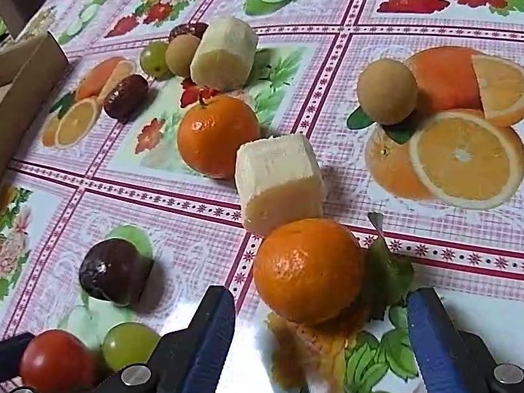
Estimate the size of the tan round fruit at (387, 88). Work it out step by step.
Physical span ≈ 2.8 cm
Edge pixels: (387, 58), (387, 124)
Span in pixels = 124 − 58 = 66 px
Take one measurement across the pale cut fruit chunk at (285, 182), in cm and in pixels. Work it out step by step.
Physical span ≈ 2.9 cm
Edge pixels: (238, 191), (321, 177)
Span in pixels = √((321 − 238)² + (191 − 177)²) = 84 px
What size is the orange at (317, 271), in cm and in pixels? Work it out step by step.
Physical span ≈ 3.3 cm
Edge pixels: (253, 271), (364, 271)
Span in pixels = 364 − 253 = 111 px
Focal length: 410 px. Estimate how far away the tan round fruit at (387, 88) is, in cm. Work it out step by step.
Depth = focal length × physical span ÷ span in pixels = 410 × 2.8 ÷ 66 = 17.4 cm
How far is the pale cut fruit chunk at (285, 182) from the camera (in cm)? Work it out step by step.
Depth = focal length × physical span ÷ span in pixels = 410 × 2.9 ÷ 84 = 14.2 cm
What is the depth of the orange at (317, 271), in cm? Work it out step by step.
Depth = focal length × physical span ÷ span in pixels = 410 × 3.3 ÷ 111 = 12.2 cm
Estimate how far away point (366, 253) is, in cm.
14.3
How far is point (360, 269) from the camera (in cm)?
12.0
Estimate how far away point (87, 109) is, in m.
0.253
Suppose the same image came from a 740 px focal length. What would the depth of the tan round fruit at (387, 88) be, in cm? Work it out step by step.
Depth = focal length × physical span ÷ span in pixels = 740 × 2.8 ÷ 66 = 31.4 cm
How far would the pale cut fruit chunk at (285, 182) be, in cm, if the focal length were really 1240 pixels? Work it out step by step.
Depth = focal length × physical span ÷ span in pixels = 1240 × 2.9 ÷ 84 = 42.8 cm
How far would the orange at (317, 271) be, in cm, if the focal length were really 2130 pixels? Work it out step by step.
Depth = focal length × physical span ÷ span in pixels = 2130 × 3.3 ÷ 111 = 63.3 cm
